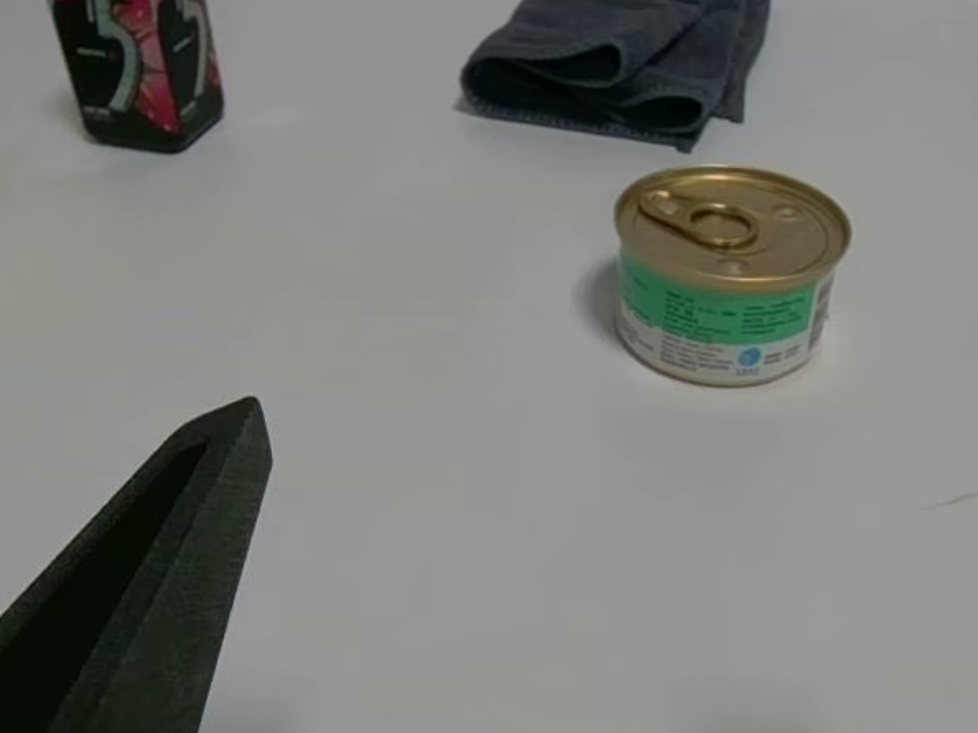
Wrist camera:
Does the small tin can at 735,234 measure less than 30 mm from side to side? True or false?
false

